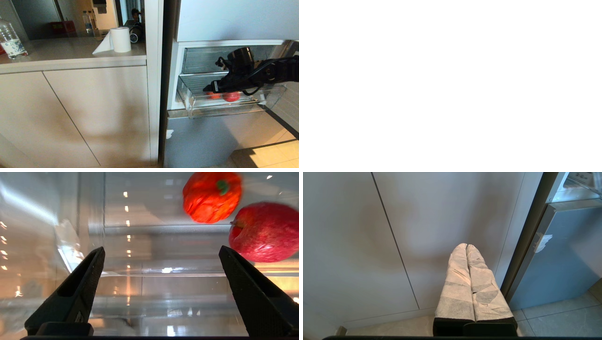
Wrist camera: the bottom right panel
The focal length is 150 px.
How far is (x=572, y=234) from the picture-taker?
0.604 meters

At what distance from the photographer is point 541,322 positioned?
1.020 m

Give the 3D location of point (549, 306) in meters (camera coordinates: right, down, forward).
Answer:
(0.722, 0.351, 1.093)

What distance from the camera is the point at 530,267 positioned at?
716 millimetres

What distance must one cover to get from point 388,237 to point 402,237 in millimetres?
45

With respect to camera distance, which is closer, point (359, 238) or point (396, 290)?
point (359, 238)

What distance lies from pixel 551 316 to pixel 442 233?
1001 mm

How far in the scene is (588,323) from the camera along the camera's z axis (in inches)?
39.49

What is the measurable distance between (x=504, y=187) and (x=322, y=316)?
1.044 metres

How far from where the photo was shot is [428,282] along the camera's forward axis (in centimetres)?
78.4

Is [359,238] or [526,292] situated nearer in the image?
[359,238]

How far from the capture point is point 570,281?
35.85 inches

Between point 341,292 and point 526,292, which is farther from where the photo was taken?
point 526,292

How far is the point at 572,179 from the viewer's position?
51.7 cm

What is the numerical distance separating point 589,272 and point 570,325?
38.4 centimetres

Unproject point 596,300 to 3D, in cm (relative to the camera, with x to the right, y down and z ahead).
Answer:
(107.9, 31.6, 110.8)

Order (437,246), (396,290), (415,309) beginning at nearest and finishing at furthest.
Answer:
(437,246) → (396,290) → (415,309)

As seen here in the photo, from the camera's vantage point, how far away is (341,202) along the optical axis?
1.413 ft

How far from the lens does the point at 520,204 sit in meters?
0.550

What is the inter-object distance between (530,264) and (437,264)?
1.408 ft

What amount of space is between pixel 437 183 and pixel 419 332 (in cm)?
88.9

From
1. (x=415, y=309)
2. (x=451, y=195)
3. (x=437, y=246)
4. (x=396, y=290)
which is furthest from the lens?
(x=415, y=309)

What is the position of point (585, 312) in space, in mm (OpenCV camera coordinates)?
(949, 379, 1054)
